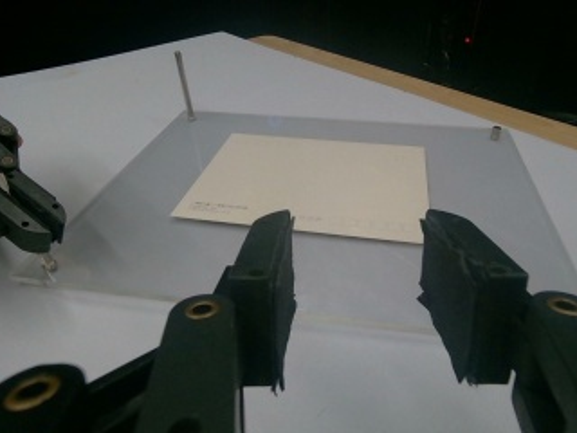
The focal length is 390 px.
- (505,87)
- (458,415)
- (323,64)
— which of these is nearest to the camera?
(458,415)

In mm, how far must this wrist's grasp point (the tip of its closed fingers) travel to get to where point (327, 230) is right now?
161

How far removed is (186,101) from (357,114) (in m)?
0.18

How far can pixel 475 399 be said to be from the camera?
6.91 inches

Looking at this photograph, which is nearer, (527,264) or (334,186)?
(527,264)

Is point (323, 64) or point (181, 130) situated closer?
point (181, 130)

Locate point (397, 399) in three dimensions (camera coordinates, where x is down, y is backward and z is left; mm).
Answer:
(86, -178, -51)

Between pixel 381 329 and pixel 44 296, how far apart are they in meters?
0.20

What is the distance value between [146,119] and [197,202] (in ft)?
0.56

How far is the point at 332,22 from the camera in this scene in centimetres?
148.3

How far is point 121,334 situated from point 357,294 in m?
0.13

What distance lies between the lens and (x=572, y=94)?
1.63 meters

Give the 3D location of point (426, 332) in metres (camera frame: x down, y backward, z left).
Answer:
(0.063, -0.205, -0.074)

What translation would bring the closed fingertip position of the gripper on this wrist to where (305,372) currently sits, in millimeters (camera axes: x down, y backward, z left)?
(70, -81, 10)

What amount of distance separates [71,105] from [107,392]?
474 mm

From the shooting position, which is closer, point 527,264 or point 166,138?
point 527,264

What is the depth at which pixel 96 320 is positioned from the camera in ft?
0.74

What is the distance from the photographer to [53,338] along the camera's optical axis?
0.22 metres

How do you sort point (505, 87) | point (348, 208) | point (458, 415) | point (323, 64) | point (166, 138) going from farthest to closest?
point (505, 87)
point (323, 64)
point (166, 138)
point (348, 208)
point (458, 415)

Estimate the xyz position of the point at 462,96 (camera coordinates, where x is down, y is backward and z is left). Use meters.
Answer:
(-0.156, -0.491, -0.227)

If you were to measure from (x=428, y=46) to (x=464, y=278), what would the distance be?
1.93 metres

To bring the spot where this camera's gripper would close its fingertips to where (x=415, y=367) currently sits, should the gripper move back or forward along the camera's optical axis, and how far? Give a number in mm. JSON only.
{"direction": "forward", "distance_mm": 79}

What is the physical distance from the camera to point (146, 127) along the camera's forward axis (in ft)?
1.35

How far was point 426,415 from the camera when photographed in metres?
0.17

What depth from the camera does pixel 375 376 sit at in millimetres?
188

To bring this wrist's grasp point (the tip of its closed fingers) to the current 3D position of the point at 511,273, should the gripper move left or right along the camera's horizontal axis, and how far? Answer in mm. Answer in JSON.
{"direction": "right", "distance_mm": 21}

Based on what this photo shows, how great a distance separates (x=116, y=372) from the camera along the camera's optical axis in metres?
0.07
